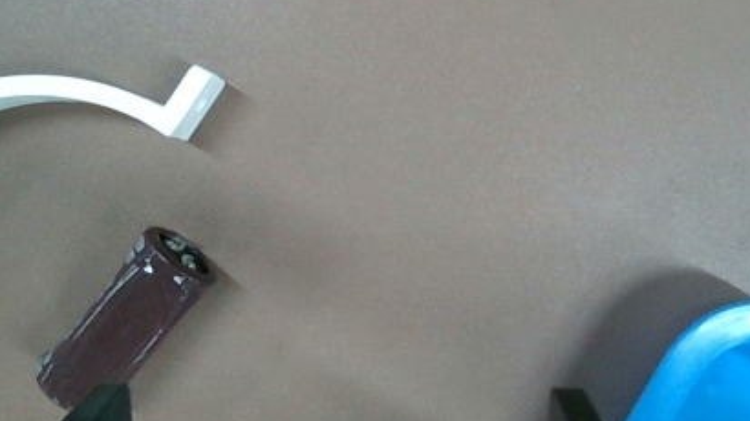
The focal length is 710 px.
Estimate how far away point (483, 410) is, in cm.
25.8
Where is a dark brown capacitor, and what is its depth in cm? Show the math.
Position in the image: (165, 277)
Edges: (58, 404), (189, 244)
Size in pixels = √((189 − 58)² + (404 − 244)²) = 207 px
Real size ≈ 6.5 cm
Distance from the camera = focal length × real size / size in pixels = 710 × 6.5 / 207 = 22.3 cm
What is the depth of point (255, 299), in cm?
25.4
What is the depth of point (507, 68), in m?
0.252
